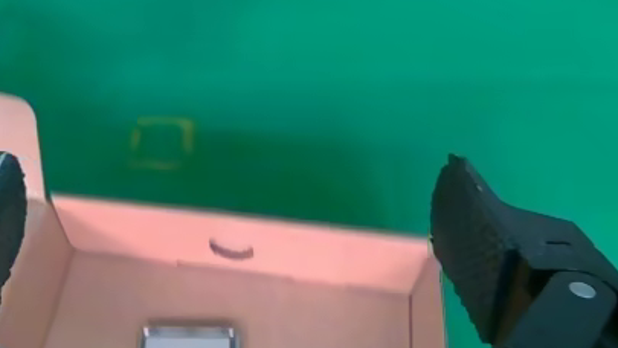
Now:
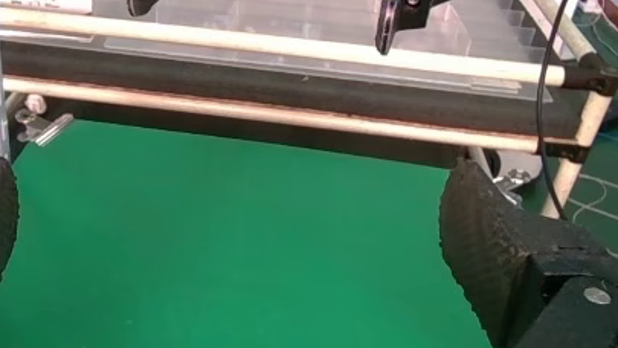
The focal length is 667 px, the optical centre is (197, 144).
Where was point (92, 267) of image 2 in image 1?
out of view
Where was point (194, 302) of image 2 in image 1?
out of view
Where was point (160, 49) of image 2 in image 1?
out of view
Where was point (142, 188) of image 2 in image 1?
out of view
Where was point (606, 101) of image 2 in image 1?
out of view
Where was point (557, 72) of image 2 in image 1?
out of view
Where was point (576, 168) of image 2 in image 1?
out of view
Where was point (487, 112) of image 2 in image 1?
out of view
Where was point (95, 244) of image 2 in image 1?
out of view
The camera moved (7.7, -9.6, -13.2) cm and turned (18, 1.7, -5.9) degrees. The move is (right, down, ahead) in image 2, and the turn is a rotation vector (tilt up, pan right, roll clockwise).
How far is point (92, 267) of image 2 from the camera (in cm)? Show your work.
Match in image 1: out of view, so can't triangulate
Depth by eye ≈ 65.9 cm
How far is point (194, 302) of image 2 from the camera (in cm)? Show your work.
Match in image 1: out of view, so can't triangulate
Depth by eye ≈ 62.8 cm
